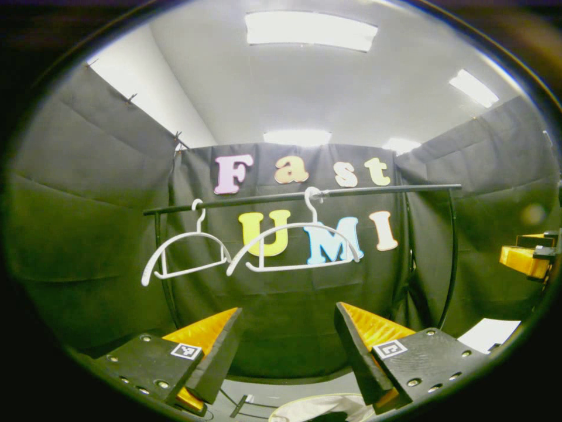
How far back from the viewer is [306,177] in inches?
52.45

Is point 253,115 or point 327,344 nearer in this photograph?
point 327,344

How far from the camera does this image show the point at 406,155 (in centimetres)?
124.1

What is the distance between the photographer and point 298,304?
98.1 centimetres

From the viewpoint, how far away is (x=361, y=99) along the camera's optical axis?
1.986 metres

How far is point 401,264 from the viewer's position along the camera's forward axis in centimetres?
105.9

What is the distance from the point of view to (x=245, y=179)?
4.334 feet

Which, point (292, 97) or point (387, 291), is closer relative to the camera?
point (387, 291)

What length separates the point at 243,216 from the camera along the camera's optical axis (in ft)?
3.981

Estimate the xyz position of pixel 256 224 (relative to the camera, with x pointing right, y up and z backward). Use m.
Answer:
(-0.157, -0.101, -1.197)

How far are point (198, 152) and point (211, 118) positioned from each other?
5.416ft

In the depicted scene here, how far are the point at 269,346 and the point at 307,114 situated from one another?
3.172m

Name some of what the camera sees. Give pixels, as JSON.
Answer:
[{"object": "black rail", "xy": [381, 189]}, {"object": "laundry hamper", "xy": [317, 402]}]

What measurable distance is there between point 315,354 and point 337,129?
3361mm

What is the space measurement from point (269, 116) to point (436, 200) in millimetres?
2592

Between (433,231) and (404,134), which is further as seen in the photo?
(404,134)

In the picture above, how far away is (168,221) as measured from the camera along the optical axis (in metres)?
1.130

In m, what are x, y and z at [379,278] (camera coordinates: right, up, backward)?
(0.650, -0.506, -1.050)
